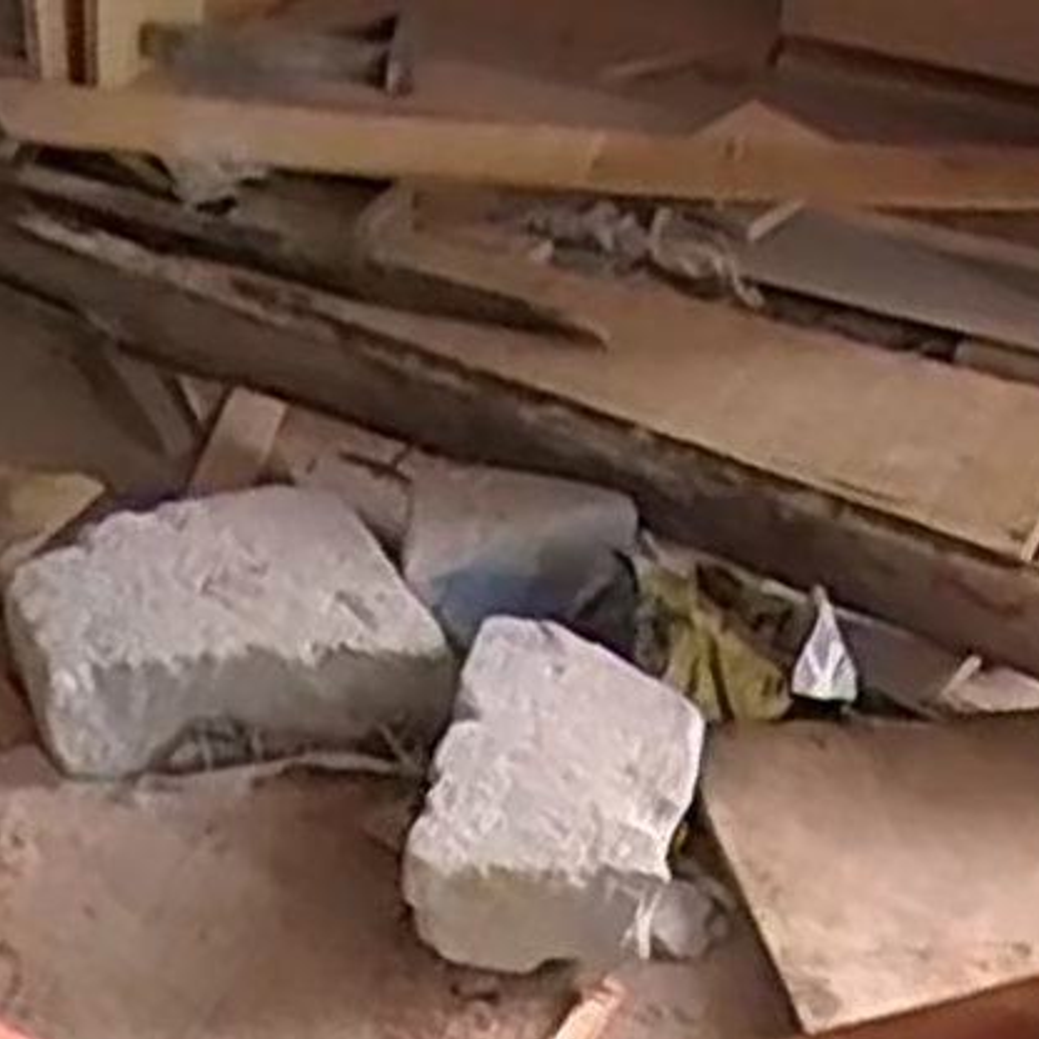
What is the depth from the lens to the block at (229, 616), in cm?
107.4
